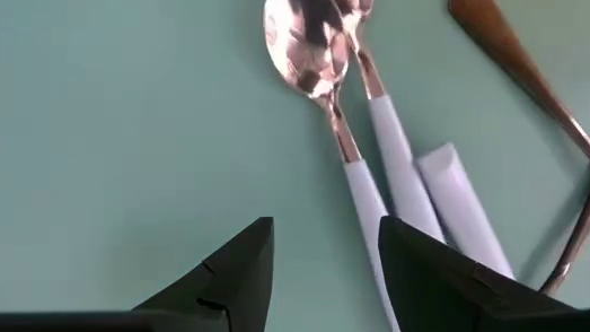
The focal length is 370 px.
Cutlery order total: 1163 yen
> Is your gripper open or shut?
It's open.
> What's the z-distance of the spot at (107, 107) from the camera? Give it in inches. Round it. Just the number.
6
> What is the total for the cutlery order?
1163 yen
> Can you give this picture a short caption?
Shiny copper-coloured spoons with pale handles lie on a muted green surface.
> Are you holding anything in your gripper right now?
No, the gripper's jaws are apart with nothing held between them.
